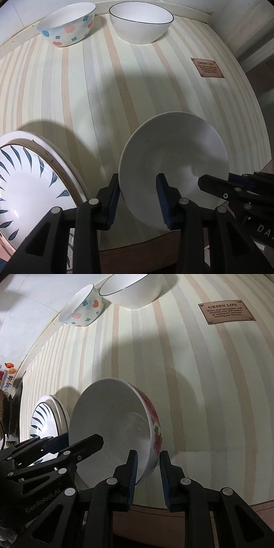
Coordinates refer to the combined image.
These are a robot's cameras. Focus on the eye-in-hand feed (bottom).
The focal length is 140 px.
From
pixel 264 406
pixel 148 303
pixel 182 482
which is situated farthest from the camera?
pixel 148 303

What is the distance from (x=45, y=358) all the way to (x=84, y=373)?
0.947ft

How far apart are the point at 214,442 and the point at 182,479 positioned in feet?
0.244

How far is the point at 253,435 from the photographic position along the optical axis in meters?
0.104

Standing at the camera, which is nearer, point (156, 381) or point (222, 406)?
point (222, 406)

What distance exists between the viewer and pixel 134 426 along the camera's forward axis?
166 mm

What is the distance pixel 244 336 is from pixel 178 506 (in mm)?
188

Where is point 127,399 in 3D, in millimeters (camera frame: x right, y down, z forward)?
(-11, -13, 154)

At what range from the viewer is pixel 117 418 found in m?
0.171

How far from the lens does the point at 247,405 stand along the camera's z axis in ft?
0.365

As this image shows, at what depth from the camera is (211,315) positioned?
13.5 centimetres

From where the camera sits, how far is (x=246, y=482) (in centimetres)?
9.9

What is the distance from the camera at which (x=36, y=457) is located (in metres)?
0.128

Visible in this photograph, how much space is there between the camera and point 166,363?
163mm

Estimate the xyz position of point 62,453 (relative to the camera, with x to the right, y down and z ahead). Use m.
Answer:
(-0.072, 0.038, 0.115)

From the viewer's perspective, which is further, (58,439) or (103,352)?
(103,352)

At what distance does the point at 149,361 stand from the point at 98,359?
0.332 feet
